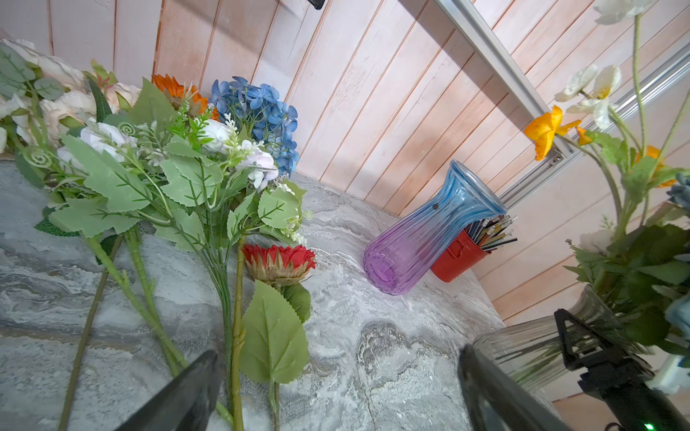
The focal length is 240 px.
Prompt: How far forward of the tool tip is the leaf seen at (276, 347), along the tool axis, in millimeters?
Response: ~103 mm

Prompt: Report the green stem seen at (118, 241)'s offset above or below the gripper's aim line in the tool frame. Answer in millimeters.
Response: 30 mm down

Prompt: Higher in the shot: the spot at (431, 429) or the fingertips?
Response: the fingertips

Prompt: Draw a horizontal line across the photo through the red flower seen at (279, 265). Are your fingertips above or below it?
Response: below

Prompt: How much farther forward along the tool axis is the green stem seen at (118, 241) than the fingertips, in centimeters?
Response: ~13.9 cm

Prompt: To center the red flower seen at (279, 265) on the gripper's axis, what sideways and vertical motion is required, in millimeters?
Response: 62 mm to the left / 71 mm down

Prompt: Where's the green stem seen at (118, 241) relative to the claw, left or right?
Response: left

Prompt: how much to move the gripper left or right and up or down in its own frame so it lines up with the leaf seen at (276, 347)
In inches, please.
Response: 2.3 in to the left / 4.9 in down

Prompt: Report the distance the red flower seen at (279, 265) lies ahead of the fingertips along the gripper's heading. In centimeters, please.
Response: ~15.8 cm

